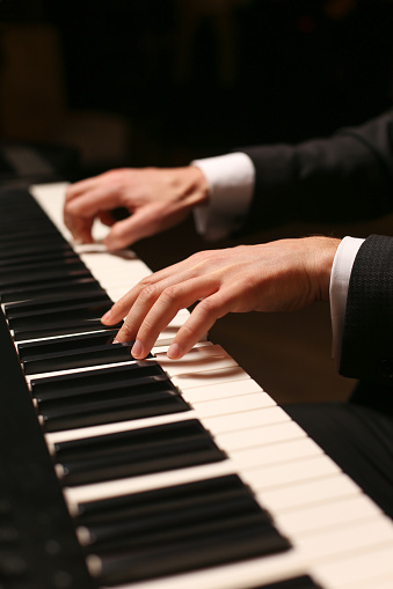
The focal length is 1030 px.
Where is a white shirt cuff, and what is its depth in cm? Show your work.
Position in the image: (341, 289)
Edges: (336, 368), (347, 237)
Size in the image = sqrt((347 - 336)^2 + (368 - 237)^2) = 131 px
Physical size: about 7.9 cm
Depth = focal length * physical size / size in the image = 1030 * 7.9 / 131 = 62.1 cm
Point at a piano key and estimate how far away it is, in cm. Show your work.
Position in the image: (187, 556)
Edges: (92, 572), (279, 537)
Size in the image = sqrt((279 - 92)^2 + (572 - 537)^2) = 190 px
Physical size: about 8.1 cm
Depth = focal length * physical size / size in the image = 1030 * 8.1 / 190 = 43.9 cm
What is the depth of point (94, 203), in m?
0.766
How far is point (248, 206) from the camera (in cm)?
83.8
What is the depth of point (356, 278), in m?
0.602
